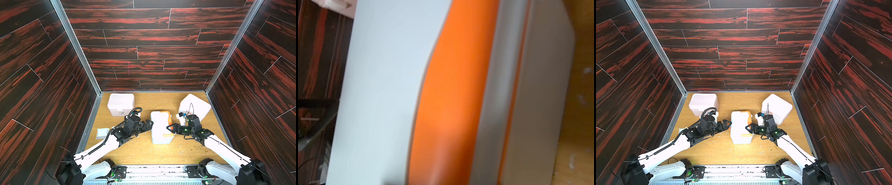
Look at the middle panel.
Any idea how far the orange handle located at (455, 106) is from the point at (316, 15) (millimetres)? A rough figure will do.
Measured in 3D, the distance from the orange handle located at (455, 106) to the point at (316, 15) is 759mm.
Guess how far the point at (316, 15) is from the lens. (in millimetres) A rough figure will do.
From where the picture was taken, the point at (316, 15) is about 624mm away.
For the log: distance between the point at (486, 101) and the point at (589, 10) (millimetres)? A rough figure will do.
A straight line from the point at (486, 101) to the point at (589, 10) would be 172mm long.
quick check: the orange handle located at (455, 106) or the point at (589, 10) closer to cam?
When the orange handle located at (455, 106) and the point at (589, 10) are compared by distance to the camera, the closer is the orange handle located at (455, 106).
